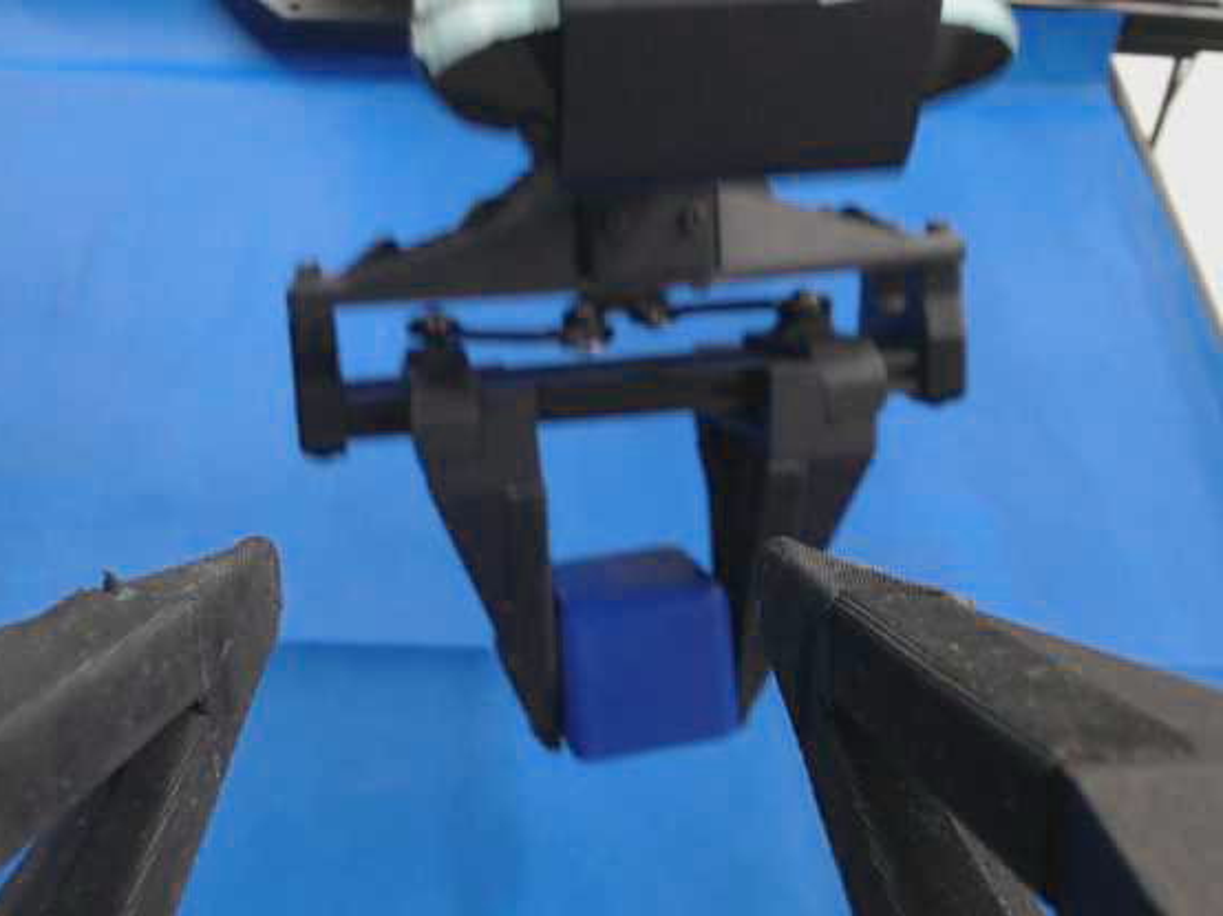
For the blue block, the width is 3.6 centimeters.
